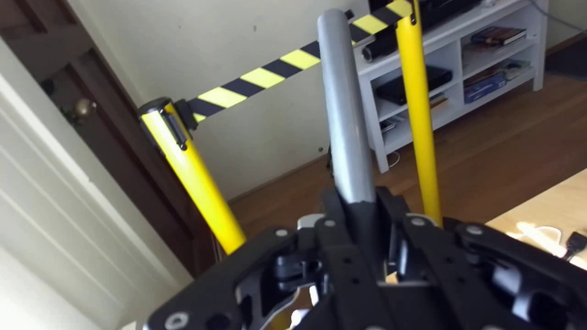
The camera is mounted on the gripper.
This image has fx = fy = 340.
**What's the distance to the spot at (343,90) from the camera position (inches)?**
6.5 in.

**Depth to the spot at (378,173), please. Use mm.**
1944 mm.

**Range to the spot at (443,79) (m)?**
1.836 m.

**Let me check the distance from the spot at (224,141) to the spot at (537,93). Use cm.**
189.5 cm.

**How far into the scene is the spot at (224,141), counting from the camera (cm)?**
196.8 cm.

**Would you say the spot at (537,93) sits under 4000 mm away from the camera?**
Yep.

